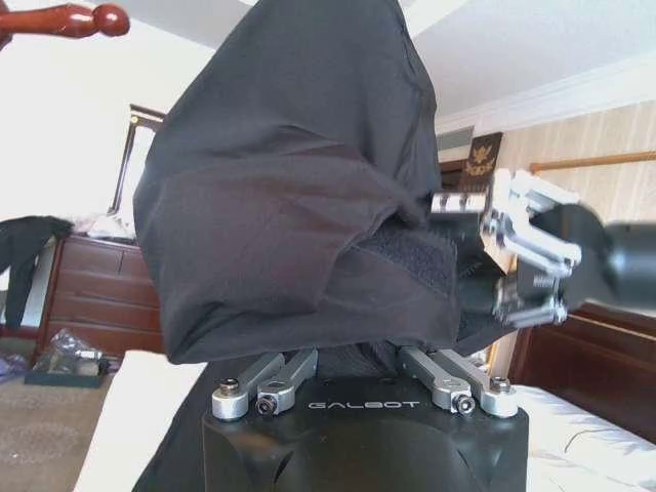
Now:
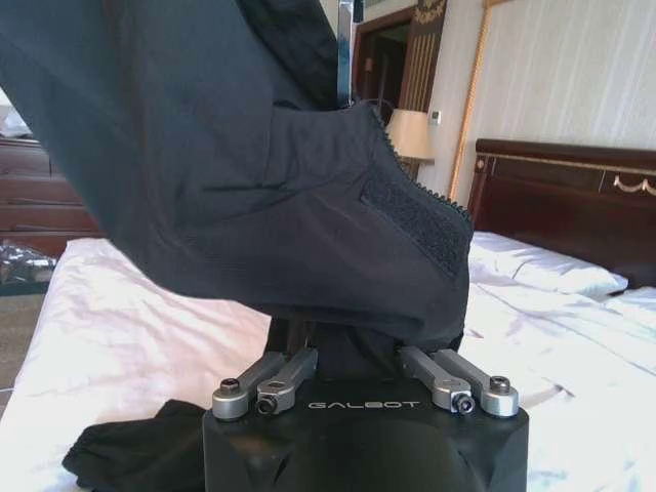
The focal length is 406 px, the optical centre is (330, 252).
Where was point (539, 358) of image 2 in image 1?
out of view
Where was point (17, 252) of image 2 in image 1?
[70, 342]
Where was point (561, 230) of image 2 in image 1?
[617, 398]
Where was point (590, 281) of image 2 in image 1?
[654, 470]
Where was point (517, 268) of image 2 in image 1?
[570, 437]
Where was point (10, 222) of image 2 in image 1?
[72, 313]
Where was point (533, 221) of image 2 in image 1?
[585, 383]
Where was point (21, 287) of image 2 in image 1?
[64, 378]
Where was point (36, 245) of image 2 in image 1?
[88, 337]
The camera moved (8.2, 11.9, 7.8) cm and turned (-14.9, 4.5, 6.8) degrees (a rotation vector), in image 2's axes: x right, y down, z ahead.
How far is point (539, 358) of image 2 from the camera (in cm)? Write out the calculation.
Same point in image 1: out of view, so can't triangulate
Depth by eye ≈ 94.4 cm
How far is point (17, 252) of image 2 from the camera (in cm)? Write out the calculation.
Same point in image 1: (70, 342)
Lens distortion: small
With the camera's turn undone = (70, 342) rotated by (14.9, -4.5, -6.8) degrees = (39, 270)
Disparity in x = 39 − 17 = 22 px
Pixels from centre = 39 − 330 = -291 px
Depth = (focal length × move right − pixels from centre × move ahead) ÷ disparity = (406 × 8.2 − (-291) × 7.8) ÷ 22 = (3329.2 − (-2269.8)) ÷ 22 = 5599 ÷ 22 = 254.5 cm
